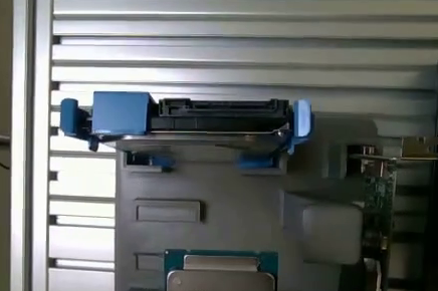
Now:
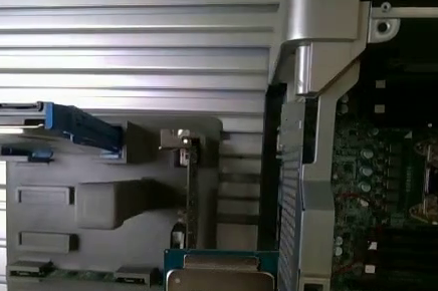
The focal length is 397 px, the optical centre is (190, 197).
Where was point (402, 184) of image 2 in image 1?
out of view
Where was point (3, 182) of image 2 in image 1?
[109, 195]
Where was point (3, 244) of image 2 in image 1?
[110, 268]
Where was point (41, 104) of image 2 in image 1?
[279, 104]
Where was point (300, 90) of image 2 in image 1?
out of view
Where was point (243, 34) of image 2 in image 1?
[405, 25]
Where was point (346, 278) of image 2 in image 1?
out of view
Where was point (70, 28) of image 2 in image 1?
[196, 15]
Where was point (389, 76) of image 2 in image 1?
out of view
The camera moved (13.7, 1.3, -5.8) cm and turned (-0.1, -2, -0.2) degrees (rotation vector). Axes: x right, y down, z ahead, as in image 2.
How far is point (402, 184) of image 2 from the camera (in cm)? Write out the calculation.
Match in image 1: out of view, so can't triangulate
Depth ≈ 34.3 cm
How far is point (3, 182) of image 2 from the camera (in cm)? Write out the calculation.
Match in image 1: (109, 195)
Lens distortion: small
Without the rotation = (109, 195) rotated by (0.1, 2, 0.2) degrees = (123, 194)
Disparity in x = 123 - 3 = 120 px
Pixels from centre = 123 - 190 = -67 px
Depth = (focal length · move right - pixels from centre · move ahead) / disparity = (397 · 13.7 - (-67) · (-5.8)) / 120 = (5438.9 - 388.6) / 120 = 5050.3 / 120 = 42.1 cm
